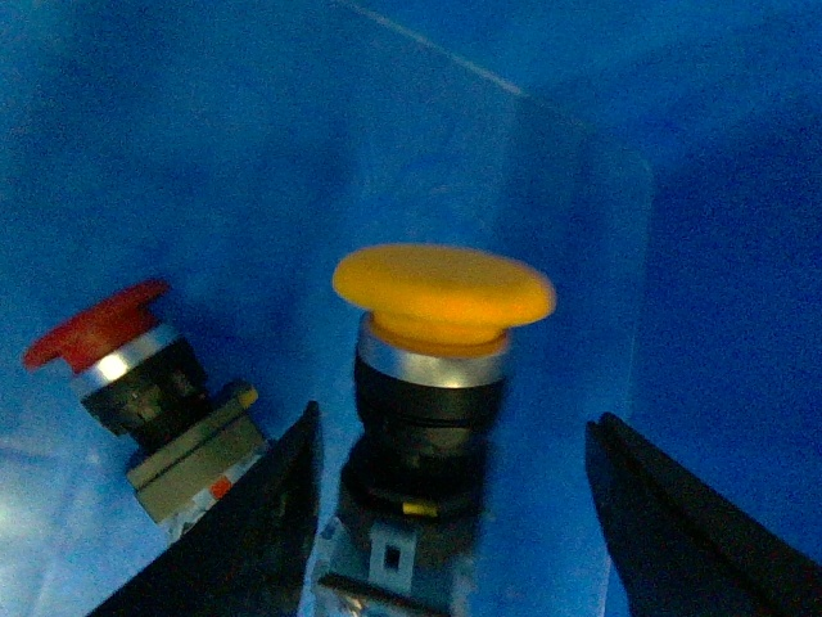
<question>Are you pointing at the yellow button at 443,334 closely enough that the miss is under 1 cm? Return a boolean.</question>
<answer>false</answer>
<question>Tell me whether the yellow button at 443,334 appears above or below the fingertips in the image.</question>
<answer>above</answer>
